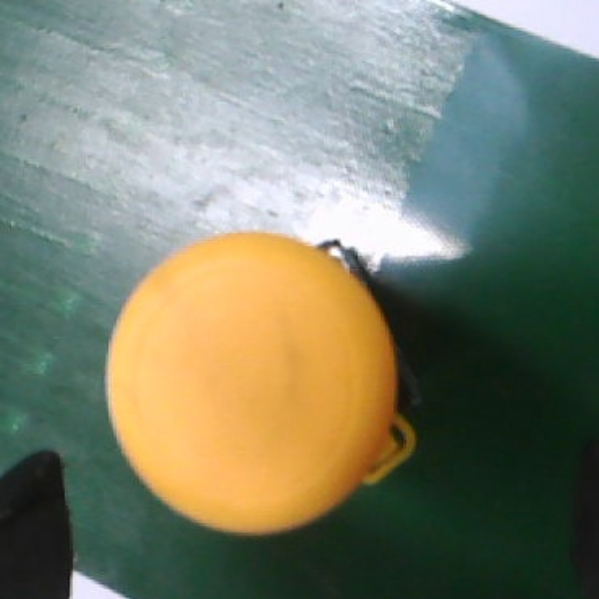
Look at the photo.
### Which way must you shift to be aligned with the yellow button: left or right?
left

### Where does the yellow button lie vertically with respect to the gripper's line of approach, according to the wrist camera? I need it in inches.
up by 1.0 inches

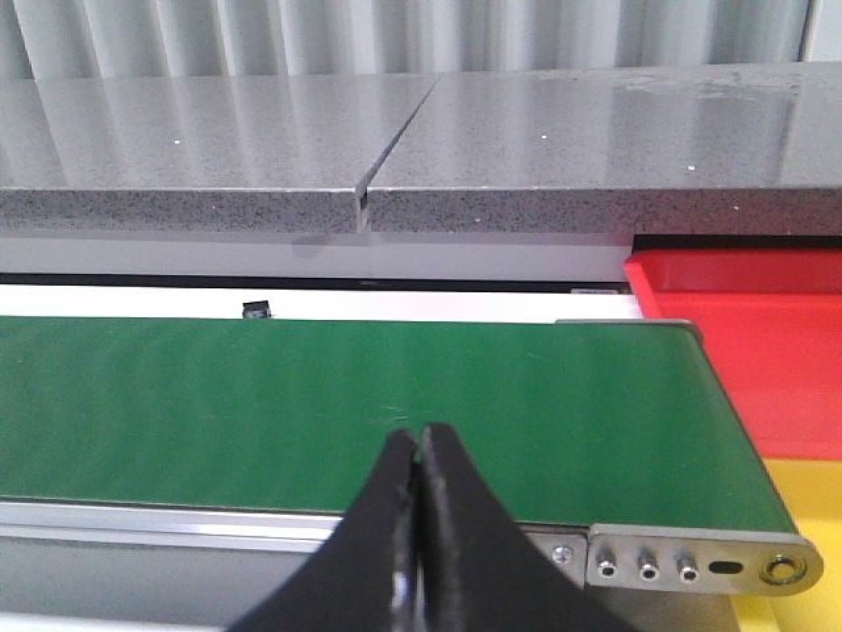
### Which way must you shift to be aligned with the yellow tray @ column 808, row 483: left or right?
right

### Where does the yellow tray lie vertically with respect to the gripper's line of approach, according to the wrist camera? I need it in inches.
down by 5.0 inches

